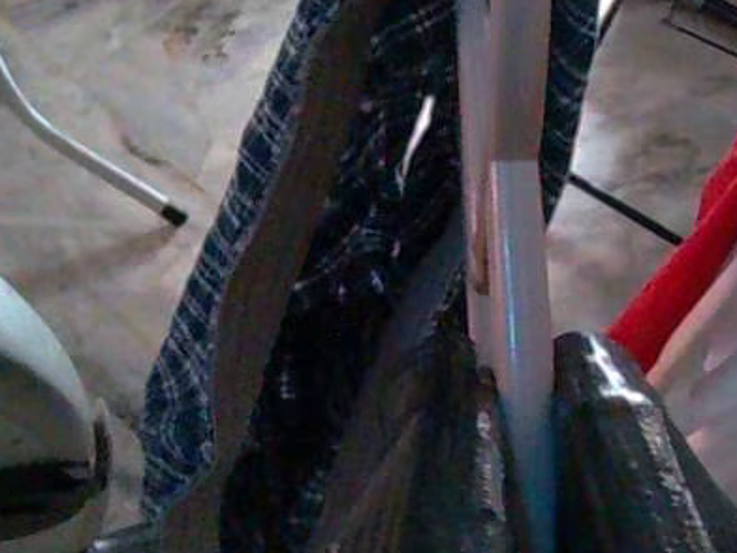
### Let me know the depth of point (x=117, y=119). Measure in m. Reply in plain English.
From the viewpoint of this photo, point (x=117, y=119) is 1.163 metres away.

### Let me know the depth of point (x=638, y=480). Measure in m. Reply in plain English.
From the viewpoint of this photo, point (x=638, y=480) is 0.062 metres away.

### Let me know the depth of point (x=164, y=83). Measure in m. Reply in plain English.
From the viewpoint of this photo, point (x=164, y=83) is 1.224 metres away.

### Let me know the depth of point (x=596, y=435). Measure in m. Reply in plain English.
From the viewpoint of this photo, point (x=596, y=435) is 0.067 metres away.

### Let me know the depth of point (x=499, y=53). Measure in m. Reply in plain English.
From the viewpoint of this photo, point (x=499, y=53) is 0.088 metres away.

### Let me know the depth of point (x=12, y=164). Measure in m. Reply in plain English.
From the viewpoint of this photo, point (x=12, y=164) is 1.078 metres away.

